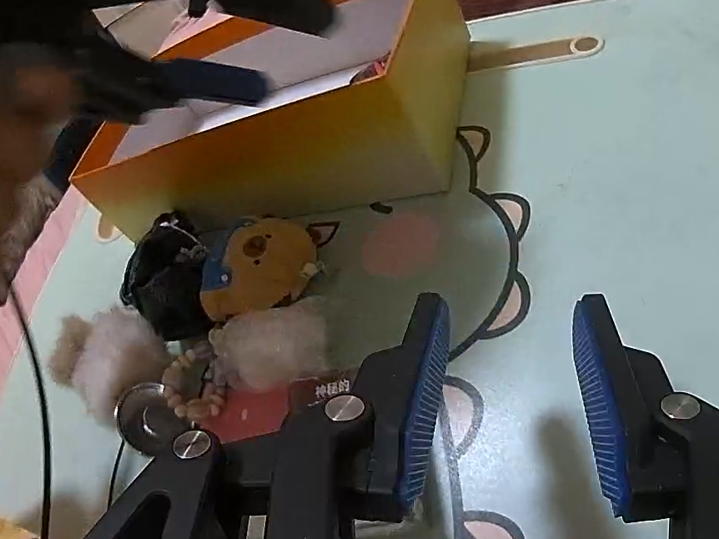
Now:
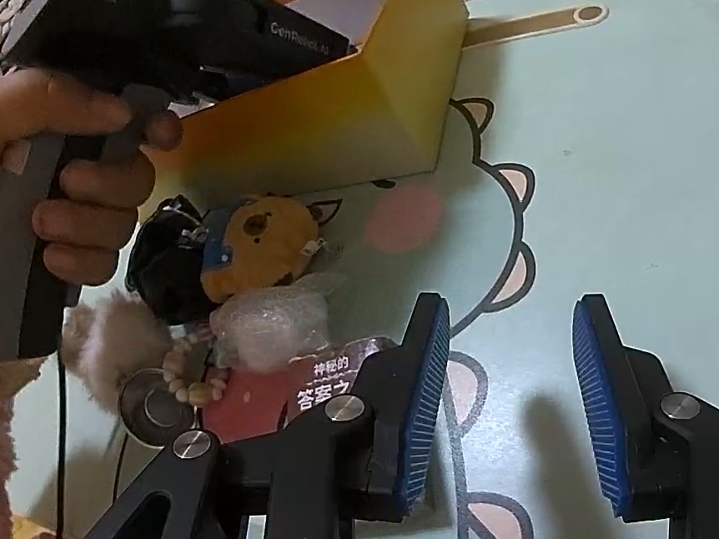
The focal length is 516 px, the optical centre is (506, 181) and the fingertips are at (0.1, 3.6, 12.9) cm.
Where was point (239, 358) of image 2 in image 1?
[238, 377]
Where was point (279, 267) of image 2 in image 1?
[278, 289]
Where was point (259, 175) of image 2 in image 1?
[254, 197]
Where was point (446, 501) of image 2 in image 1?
[443, 519]
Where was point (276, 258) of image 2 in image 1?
[275, 279]
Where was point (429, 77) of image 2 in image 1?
[429, 105]
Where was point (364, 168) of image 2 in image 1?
[363, 190]
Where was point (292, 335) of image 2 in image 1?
[291, 356]
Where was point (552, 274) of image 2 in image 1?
[547, 303]
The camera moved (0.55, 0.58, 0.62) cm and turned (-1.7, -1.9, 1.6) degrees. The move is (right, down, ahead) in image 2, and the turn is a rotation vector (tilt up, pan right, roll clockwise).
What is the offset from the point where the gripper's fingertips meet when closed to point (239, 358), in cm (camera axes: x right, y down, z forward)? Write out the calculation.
Same point in image 1: (238, 377)
Lens distortion: too large to triangulate
Estimated depth ~ 16.3 cm
Right of the camera ~ -9.8 cm
Down from the camera ~ 6.5 cm
From the fingertips = (right, down, depth) - fingertips = (-9.8, 6.5, 16.3) - (0.1, 3.6, 12.9) = (-9.9, 2.9, 3.4) cm
Between the fingers? no
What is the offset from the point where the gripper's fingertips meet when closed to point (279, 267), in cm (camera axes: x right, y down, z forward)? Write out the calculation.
Same point in image 1: (278, 289)
Lens distortion: noticeable, but triangulation still works here
Corrected for the turn = (278, 289) rotated by (1.7, 1.9, -1.6) degrees = (302, 278)
Parallax in x = 302 - 279 = 23 px
Pixels from centre = 302 - 506 = -204 px
Depth = (focal length * move right - pixels from centre * move ahead) / parallax = (516 * 0.55 - (-204) * 0.62) / 23 = (283.8 - (-126.48)) / 23 = 410.28 / 23 = 17.8 cm
Right of the camera ~ -8.5 cm
Down from the camera ~ 3.2 cm
From the fingertips = (right, down, depth) - fingertips = (-8.5, 3.2, 17.8) - (0.1, 3.6, 12.9) = (-8.6, -0.4, 4.9) cm
Between the fingers? no
